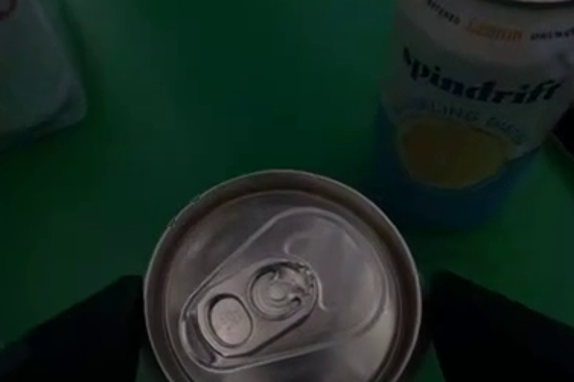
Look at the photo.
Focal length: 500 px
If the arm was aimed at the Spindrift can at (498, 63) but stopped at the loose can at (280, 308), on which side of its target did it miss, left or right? Left
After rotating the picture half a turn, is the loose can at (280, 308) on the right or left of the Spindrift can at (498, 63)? Right
